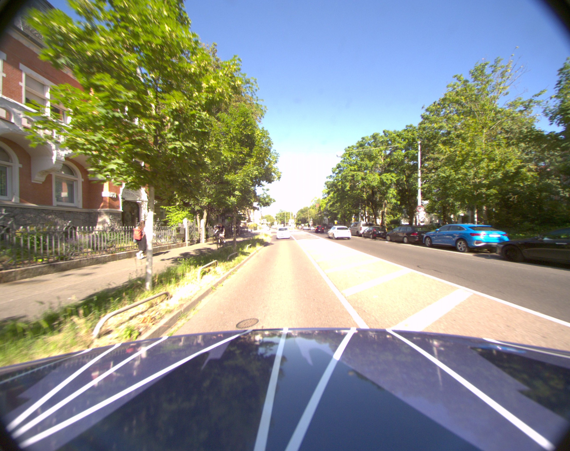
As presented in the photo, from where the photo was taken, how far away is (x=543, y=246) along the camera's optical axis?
7006 mm

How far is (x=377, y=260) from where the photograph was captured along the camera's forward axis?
31.9 feet

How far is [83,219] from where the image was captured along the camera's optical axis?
497 inches

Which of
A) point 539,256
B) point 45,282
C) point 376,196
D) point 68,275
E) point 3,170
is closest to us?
point 45,282

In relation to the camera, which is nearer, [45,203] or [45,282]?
[45,282]

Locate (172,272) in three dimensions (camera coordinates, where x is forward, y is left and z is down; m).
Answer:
(6.27, 3.57, 1.40)

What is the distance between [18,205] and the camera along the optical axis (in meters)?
9.56

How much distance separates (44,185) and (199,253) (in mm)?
8664

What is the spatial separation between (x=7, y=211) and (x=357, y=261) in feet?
54.1

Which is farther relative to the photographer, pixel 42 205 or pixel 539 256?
pixel 42 205

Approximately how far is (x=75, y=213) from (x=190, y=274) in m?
11.6

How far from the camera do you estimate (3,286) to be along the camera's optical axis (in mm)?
4891

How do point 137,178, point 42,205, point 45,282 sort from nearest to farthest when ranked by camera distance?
point 137,178
point 45,282
point 42,205

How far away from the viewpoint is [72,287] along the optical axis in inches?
206

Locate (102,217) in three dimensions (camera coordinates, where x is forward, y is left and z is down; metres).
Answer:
(13.00, 11.94, -0.65)

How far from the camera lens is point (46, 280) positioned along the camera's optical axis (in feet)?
18.8

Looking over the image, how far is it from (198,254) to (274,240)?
1318 cm

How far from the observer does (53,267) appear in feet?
19.8

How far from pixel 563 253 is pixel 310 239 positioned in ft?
62.6

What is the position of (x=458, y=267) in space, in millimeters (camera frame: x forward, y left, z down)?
(7860, -6769, 1576)

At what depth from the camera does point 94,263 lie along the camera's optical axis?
23.5ft

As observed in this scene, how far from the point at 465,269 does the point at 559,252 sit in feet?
8.21

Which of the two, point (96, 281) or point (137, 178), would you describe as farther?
point (96, 281)
